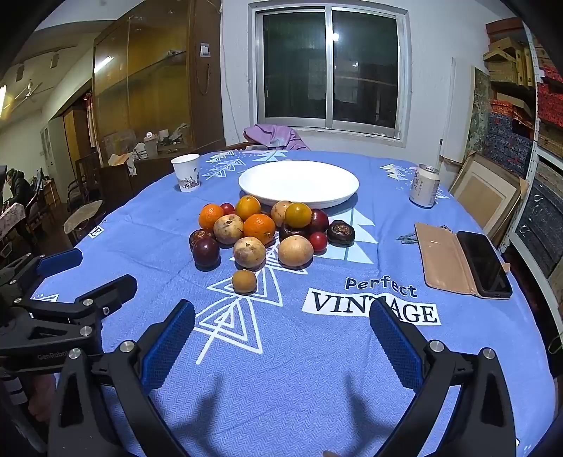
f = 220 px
Has the spot at pixel (178, 153) got more than 100 inches of space between it and the camera? Reply YES or NO. -> NO
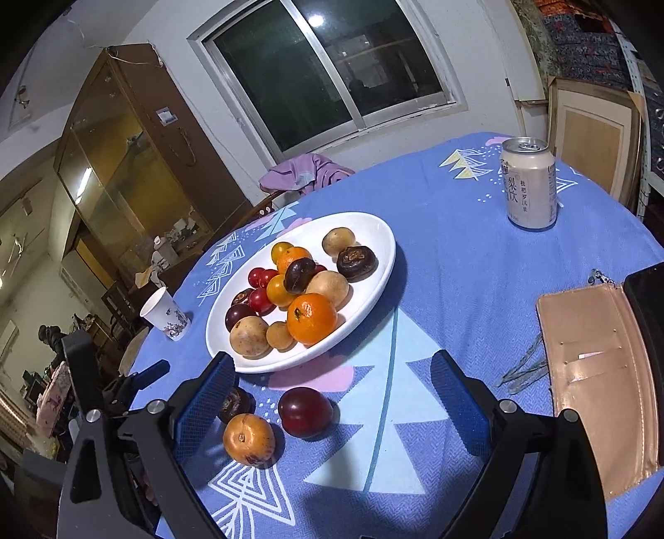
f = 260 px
Has the spot at pixel (343, 160) got more than 89 inches of space between it and the camera? Reply YES or NO. -> NO
